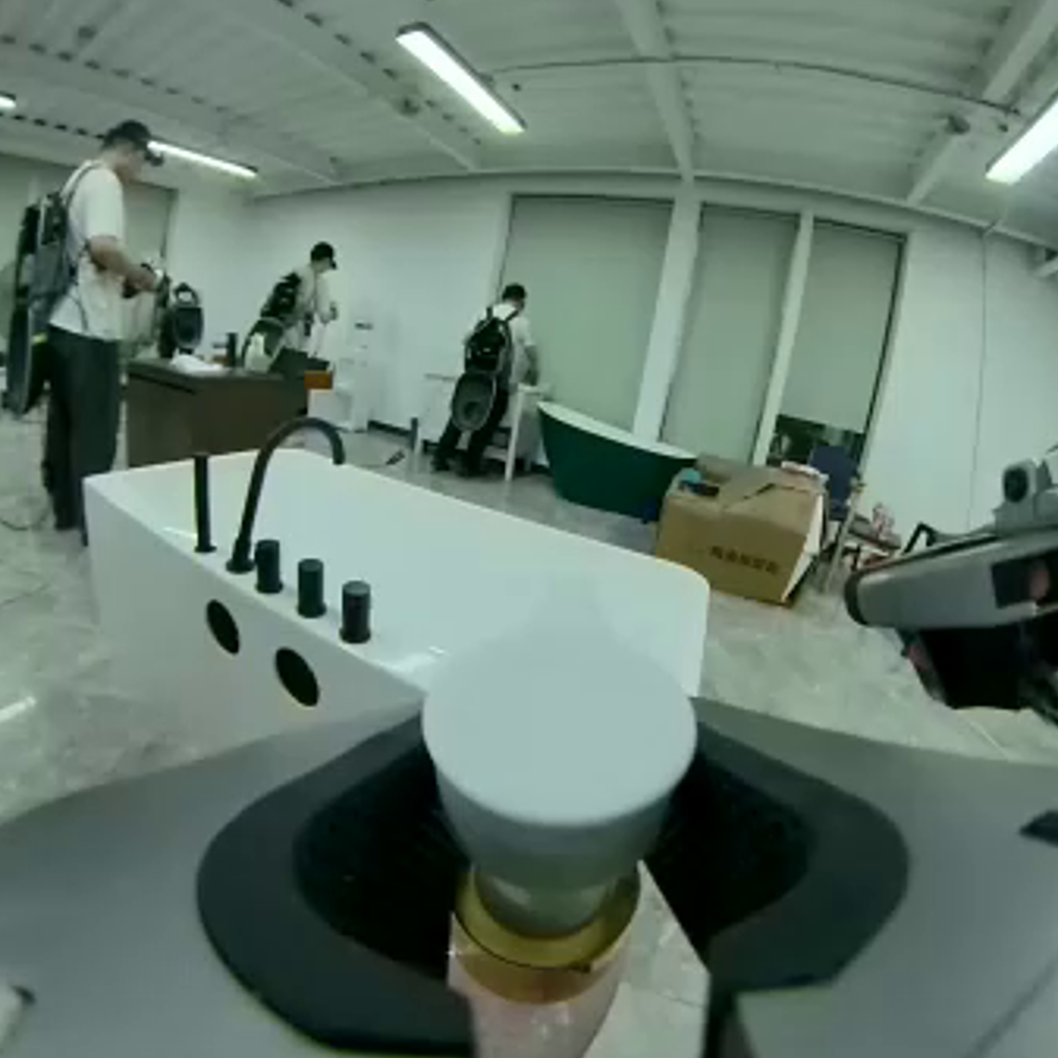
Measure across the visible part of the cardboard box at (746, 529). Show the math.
True span: about 78.2 cm
Endpoints: (665, 513), (816, 544)
Span in the image = sqrt((816 - 665)^2 + (544 - 513)^2) = 154 px
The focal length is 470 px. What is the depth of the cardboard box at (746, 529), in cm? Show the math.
Distance = focal length * true span / span in the image = 470 * 78.2 / 154 = 238.7 cm
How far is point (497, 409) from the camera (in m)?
3.68
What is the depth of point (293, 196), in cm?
502.2
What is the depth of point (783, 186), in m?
3.19
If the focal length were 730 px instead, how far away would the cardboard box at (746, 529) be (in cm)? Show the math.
Distance = focal length * true span / span in the image = 730 * 78.2 / 154 = 370.7 cm
